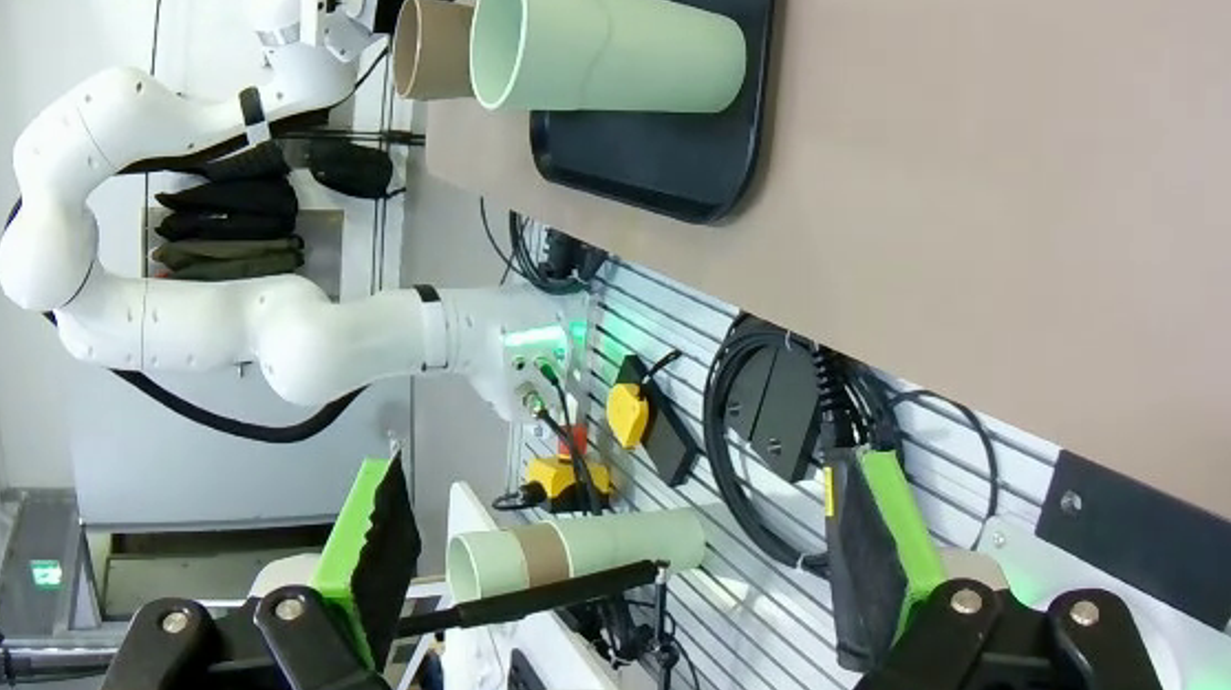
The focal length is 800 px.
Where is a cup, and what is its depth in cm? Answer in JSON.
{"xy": [563, 42], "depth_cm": 42.3}
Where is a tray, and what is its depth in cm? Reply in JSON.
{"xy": [684, 168], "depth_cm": 55.8}
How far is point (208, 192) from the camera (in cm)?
354.2
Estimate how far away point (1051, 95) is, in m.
0.309
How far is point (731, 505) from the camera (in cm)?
72.0
